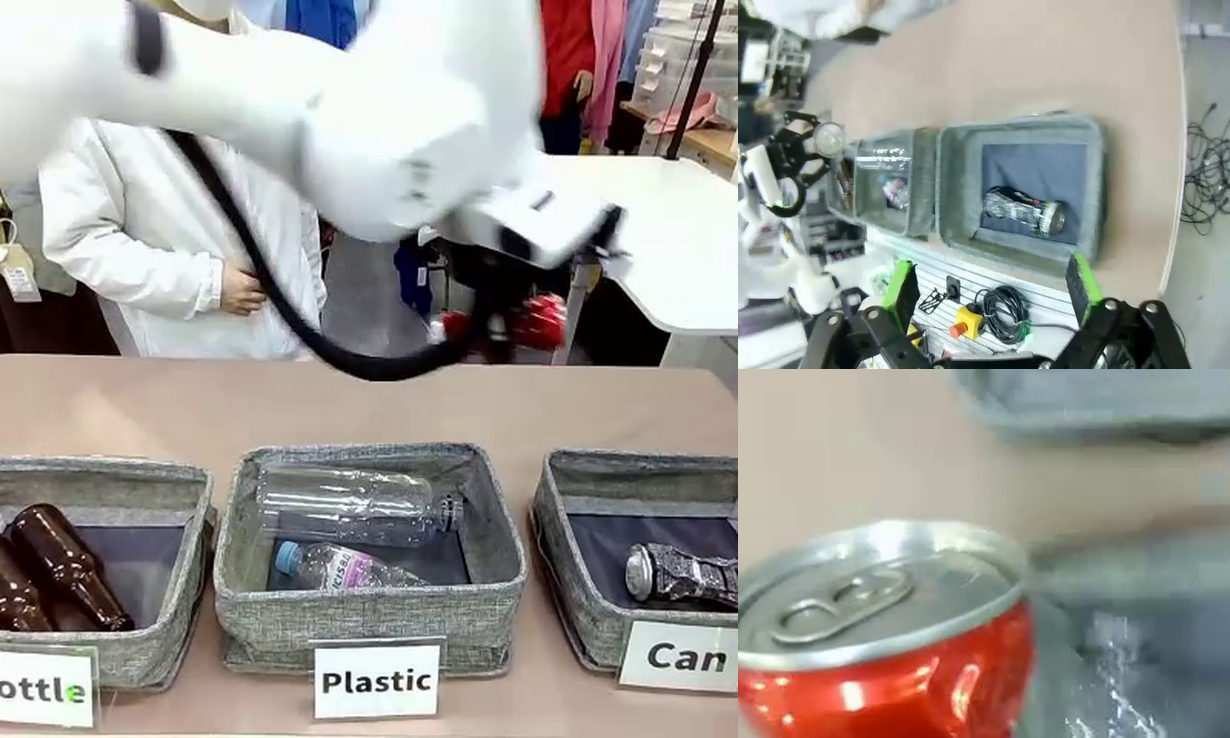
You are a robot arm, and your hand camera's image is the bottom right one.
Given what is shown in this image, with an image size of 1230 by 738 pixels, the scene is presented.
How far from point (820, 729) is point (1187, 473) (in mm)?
302

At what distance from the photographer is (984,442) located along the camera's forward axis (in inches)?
14.74

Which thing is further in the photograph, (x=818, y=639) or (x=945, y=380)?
(x=945, y=380)

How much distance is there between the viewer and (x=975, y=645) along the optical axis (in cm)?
9.6

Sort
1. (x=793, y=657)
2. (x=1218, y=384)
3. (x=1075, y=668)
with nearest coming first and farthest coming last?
(x=793, y=657), (x=1218, y=384), (x=1075, y=668)

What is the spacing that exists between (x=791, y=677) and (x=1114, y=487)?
0.965 ft

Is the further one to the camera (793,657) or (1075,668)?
(1075,668)

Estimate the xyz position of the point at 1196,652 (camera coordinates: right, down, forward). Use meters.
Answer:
(0.121, 0.053, 0.355)

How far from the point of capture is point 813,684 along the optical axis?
90 mm

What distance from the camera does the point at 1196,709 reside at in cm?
35.8

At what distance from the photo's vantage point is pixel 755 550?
0.409 m

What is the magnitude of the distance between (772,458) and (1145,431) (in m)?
0.229

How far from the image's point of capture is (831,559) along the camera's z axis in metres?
0.119

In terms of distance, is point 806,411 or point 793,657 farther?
point 806,411

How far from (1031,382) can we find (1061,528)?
0.083 metres

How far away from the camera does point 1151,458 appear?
35.5 cm

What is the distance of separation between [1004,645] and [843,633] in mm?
25

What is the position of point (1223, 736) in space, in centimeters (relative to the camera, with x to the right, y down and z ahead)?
(14.2, 10.3, 35.5)

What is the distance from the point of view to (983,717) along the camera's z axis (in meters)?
0.100

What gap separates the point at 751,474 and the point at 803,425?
0.161ft

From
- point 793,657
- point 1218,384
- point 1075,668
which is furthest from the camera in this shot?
point 1075,668

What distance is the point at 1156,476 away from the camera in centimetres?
35.6

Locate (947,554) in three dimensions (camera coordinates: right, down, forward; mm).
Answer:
(-7, 0, 117)
